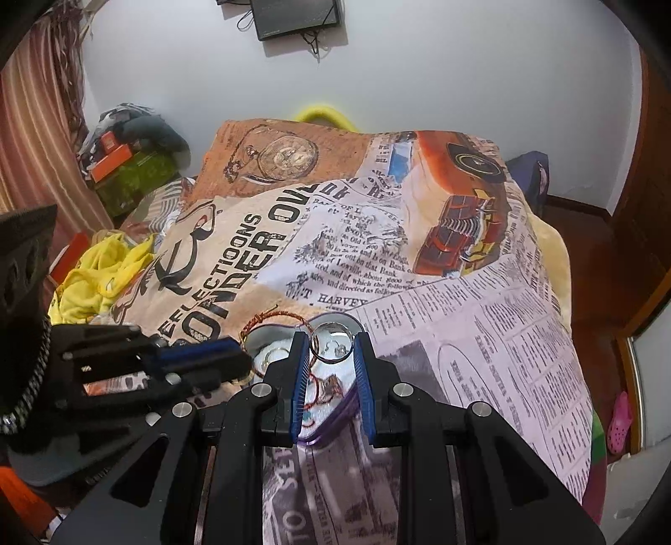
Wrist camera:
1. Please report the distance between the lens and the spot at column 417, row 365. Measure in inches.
Its depth is about 7.2in.
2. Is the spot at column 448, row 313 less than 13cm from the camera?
No.
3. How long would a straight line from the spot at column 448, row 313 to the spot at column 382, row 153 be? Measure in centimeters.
roughly 50.6cm
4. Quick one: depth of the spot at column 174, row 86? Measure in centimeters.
About 102.9cm.
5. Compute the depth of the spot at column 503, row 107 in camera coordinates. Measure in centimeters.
86.1cm, roughly.
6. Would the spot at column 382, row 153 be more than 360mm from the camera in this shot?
Yes.
